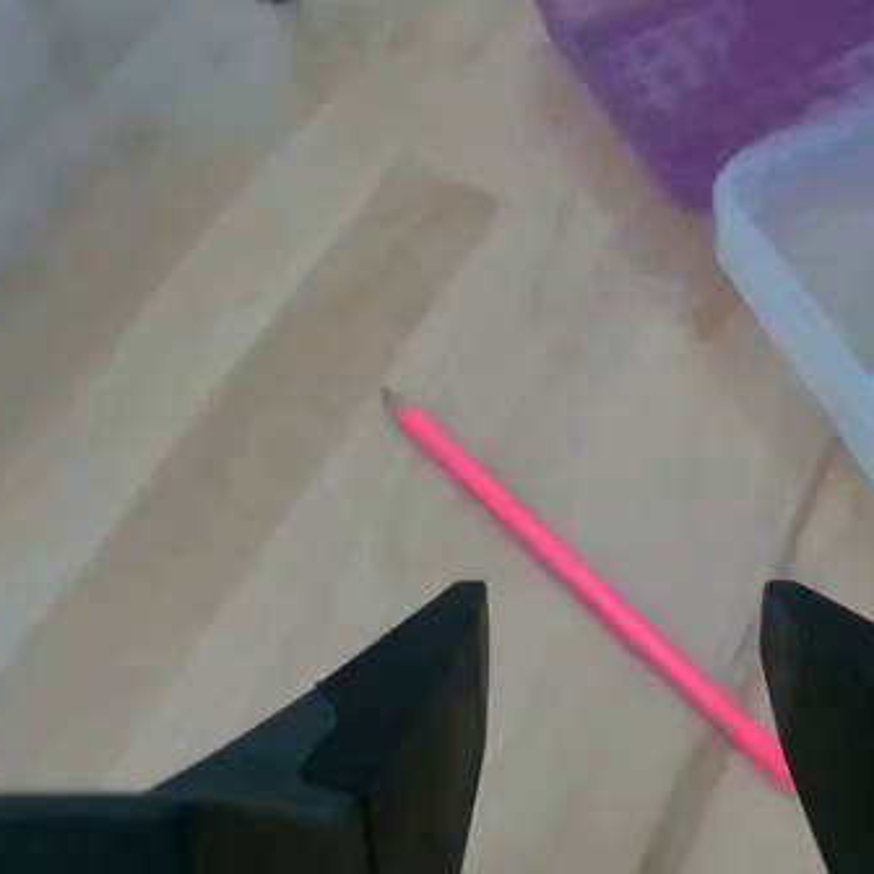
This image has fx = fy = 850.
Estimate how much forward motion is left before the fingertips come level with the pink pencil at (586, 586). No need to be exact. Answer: 5 inches
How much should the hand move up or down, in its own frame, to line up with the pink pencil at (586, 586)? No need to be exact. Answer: down: 2 inches
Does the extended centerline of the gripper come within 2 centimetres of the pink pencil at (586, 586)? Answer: no
